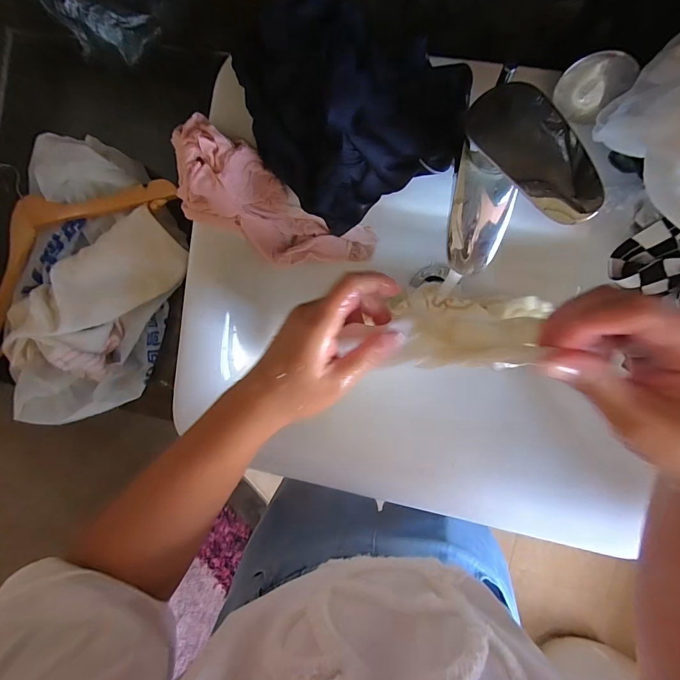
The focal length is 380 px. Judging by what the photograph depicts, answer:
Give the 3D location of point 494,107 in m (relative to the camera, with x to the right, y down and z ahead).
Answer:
(0.119, -0.180, 0.293)

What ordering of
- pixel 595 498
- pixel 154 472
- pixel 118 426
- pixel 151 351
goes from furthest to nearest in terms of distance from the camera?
pixel 118 426
pixel 151 351
pixel 595 498
pixel 154 472

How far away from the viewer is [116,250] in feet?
1.504

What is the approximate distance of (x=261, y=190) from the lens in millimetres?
371

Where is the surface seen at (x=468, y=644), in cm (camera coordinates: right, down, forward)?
(7.5, 17.7, 21.9)

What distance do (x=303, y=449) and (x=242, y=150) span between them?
31.6cm

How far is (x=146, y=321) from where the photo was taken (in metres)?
0.502

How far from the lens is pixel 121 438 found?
2.243 ft

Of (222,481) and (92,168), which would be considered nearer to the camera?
(222,481)

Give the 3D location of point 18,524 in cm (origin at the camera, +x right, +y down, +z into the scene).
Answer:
(-45.3, 26.0, 53.4)

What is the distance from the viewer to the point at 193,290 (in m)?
0.418

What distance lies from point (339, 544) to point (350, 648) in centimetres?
18.5

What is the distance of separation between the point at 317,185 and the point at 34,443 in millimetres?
620

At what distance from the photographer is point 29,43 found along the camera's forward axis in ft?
1.753

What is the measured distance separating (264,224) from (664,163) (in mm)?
341

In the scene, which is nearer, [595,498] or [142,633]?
[142,633]

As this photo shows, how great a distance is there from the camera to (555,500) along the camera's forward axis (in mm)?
376

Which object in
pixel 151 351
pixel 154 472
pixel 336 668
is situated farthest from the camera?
pixel 151 351

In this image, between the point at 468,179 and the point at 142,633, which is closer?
the point at 142,633

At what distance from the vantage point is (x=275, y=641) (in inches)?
8.67

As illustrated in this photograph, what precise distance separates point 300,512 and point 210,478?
253 mm

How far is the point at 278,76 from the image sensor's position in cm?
30.7

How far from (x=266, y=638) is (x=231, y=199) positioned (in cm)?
34.9
